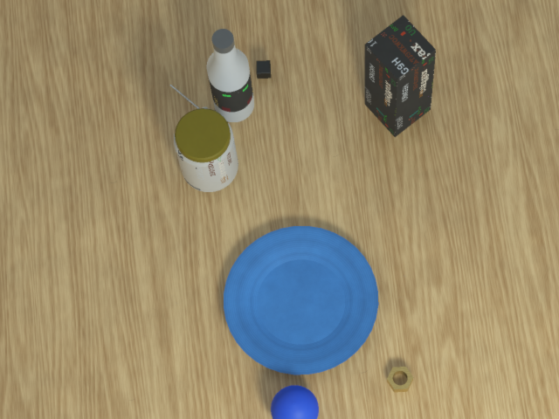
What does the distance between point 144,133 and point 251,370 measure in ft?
1.31

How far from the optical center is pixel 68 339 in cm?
256.4

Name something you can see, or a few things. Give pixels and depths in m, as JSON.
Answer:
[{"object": "plate", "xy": [300, 300], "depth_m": 2.563}, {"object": "box", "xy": [399, 75], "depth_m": 2.442}]

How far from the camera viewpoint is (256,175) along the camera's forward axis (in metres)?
2.63

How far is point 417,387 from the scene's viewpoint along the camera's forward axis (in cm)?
251.8

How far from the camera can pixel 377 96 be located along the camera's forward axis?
2576 millimetres

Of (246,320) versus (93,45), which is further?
(93,45)

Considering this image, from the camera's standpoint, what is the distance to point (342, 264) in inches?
101.27

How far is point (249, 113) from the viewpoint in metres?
2.66

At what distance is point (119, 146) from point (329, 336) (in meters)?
0.43

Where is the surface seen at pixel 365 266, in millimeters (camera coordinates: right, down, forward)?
(123, 82, 2563)

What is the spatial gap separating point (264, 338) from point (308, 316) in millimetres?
71

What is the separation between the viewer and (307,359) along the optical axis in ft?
8.29

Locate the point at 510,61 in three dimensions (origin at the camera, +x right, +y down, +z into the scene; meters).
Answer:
(0.345, -0.221, 2.676)

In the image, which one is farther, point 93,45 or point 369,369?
point 93,45

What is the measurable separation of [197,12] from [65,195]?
34.8 cm

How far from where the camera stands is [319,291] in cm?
256.7
